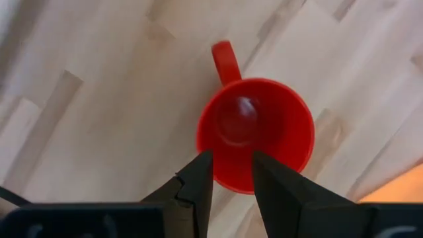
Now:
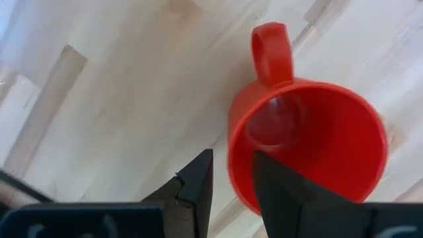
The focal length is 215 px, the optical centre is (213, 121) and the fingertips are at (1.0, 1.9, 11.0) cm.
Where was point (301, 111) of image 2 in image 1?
[259, 109]
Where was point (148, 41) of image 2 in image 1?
[133, 64]
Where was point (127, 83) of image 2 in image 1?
[117, 99]
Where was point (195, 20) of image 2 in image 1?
[170, 45]
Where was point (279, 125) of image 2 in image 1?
[245, 124]
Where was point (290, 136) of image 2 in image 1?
[255, 133]
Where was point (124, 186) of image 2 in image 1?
[117, 190]
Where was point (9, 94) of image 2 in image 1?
[13, 116]
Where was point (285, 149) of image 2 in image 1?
[251, 146]
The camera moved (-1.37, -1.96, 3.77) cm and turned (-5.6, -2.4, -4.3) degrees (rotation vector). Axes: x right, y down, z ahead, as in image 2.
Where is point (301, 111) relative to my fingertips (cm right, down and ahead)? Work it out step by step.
Same point in image 1: (259, 109)
Lens distortion: small
Corrected for the turn = (259, 109) rotated by (5.6, 2.4, 4.3) degrees = (271, 91)
Parallax in x = 271 - 301 = -30 px
Pixels from centre = 271 - 213 = 58 px
Depth = (focal length × move right - pixels from centre × move ahead) / parallax = (215 × (-1.37) - 58 × 3.77) / (-30) = (-294.55 - 218.66) / (-30) = -513.21 / (-30) = 17.1 cm
Right of the camera = (x - centre x) × depth / focal length = (301 - 213) × 17.1 / 215 = 7.0 cm
Down from the camera = (y - centre y) × depth / focal length = (111 - 121) × 17.1 / 215 = -0.8 cm
Offset = (right, down, depth) - fingertips = (7.0, -0.8, 17.1) - (1.0, 1.9, 11.0) = (6.0, -2.7, 6.1) cm
Between the fingers? no
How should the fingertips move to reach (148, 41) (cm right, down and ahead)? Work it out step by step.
Same point in image 1: (133, 64)
Lens distortion: small
Corrected for the turn = (133, 64) rotated by (5.6, 2.4, 4.3) degrees = (146, 36)
Parallax in y = 36 - 41 = -5 px, too small to triangulate
Depth by eye ≈ 18.4 cm
Right of the camera = (x - centre x) × depth / focal length = (148 - 213) × 18.4 / 215 = -5.6 cm
Down from the camera = (y - centre y) × depth / focal length = (41 - 121) × 18.4 / 215 = -6.8 cm
Offset = (right, down, depth) - fingertips = (-5.6, -6.8, 18.4) - (1.0, 1.9, 11.0) = (-6.6, -8.7, 7.4) cm
Between the fingers? no
